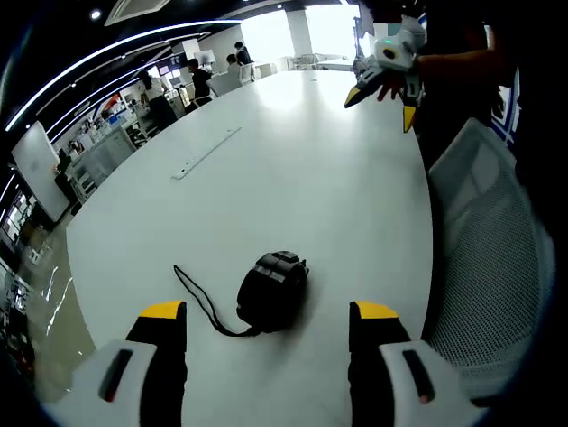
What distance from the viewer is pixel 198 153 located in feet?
1.781

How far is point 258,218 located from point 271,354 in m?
0.220

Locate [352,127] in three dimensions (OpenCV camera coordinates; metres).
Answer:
(0.218, -0.272, 0.538)

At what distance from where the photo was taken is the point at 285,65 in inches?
168.55

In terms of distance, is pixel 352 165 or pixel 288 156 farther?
pixel 288 156

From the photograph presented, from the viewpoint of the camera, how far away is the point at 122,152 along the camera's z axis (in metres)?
1.079

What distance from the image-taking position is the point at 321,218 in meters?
0.316

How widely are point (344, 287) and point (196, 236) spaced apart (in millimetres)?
265

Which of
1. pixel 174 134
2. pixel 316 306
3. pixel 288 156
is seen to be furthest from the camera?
pixel 174 134

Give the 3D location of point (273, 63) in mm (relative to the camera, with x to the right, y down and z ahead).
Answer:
(-250, -4371, 4312)

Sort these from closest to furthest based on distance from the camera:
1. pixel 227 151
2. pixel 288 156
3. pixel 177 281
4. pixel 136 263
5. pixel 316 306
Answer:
pixel 316 306 < pixel 177 281 < pixel 136 263 < pixel 288 156 < pixel 227 151

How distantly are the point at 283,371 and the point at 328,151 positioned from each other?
1.503 feet

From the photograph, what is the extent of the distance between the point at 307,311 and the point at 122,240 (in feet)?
1.477

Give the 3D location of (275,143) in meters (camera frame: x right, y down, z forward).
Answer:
(-0.023, -0.192, 0.505)

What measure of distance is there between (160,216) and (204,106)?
0.992 metres

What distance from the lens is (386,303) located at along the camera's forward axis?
20.9 cm

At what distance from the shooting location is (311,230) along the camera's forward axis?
303 mm

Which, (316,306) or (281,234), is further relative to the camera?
(281,234)

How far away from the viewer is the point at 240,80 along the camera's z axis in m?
1.491

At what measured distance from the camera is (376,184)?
35.6 cm

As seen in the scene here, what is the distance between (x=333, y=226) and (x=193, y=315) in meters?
0.258

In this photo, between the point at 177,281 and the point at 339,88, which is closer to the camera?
the point at 177,281

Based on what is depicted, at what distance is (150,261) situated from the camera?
295 mm
